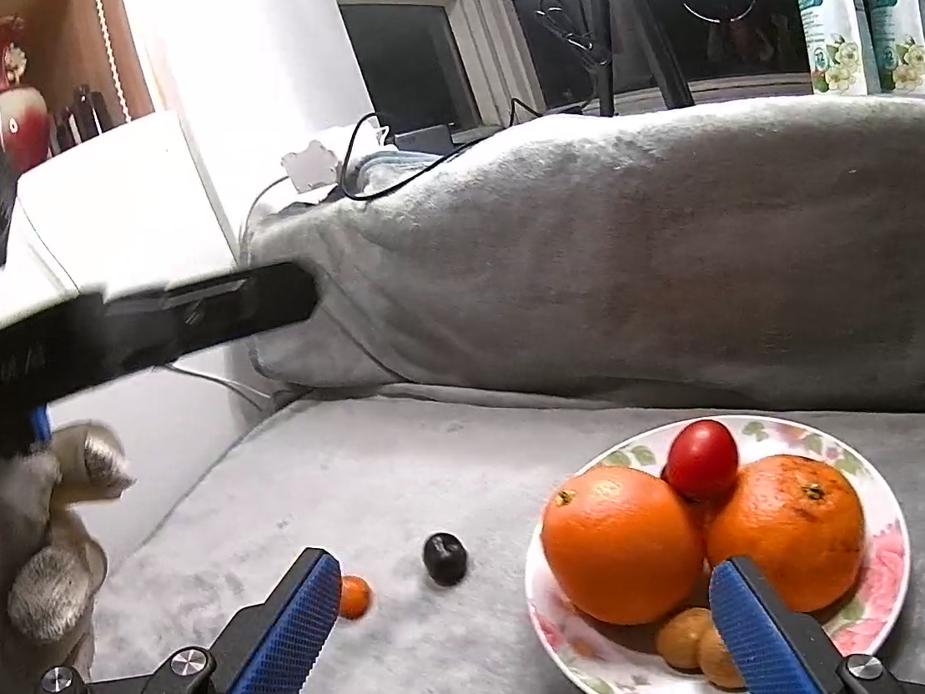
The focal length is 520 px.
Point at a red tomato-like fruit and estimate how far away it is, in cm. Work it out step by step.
Location: (701, 458)
Edge pixels: (693, 499), (714, 420)
Size in the image = √((714 - 693)² + (499 - 420)²) = 82 px
Real size ≈ 3.4 cm
Depth = focal length · real size / size in the image = 520 · 3.4 / 82 = 21.6 cm
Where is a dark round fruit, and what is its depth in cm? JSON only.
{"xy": [446, 560], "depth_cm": 27.6}
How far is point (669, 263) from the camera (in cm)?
29.4
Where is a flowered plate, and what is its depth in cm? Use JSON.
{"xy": [613, 665], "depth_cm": 19.1}
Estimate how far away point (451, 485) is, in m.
0.357
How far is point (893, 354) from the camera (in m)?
0.262
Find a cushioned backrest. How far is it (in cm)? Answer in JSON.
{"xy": [896, 254], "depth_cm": 22.9}
